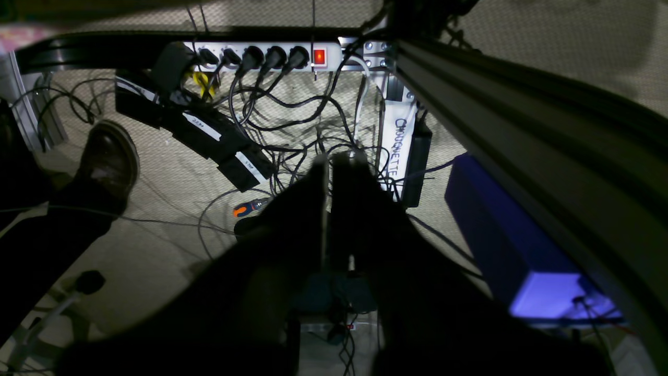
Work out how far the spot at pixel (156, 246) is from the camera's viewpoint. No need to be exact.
89 cm.
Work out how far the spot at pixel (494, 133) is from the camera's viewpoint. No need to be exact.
20 cm.
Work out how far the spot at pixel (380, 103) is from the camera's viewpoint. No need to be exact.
64 cm.
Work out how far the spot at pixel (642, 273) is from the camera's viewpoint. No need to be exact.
10 cm.
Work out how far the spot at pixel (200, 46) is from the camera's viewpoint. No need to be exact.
51 cm.
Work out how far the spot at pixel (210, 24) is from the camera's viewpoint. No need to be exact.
57 cm.
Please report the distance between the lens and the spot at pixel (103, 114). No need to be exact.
65 cm.
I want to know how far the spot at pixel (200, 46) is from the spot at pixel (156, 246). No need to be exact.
66 cm.
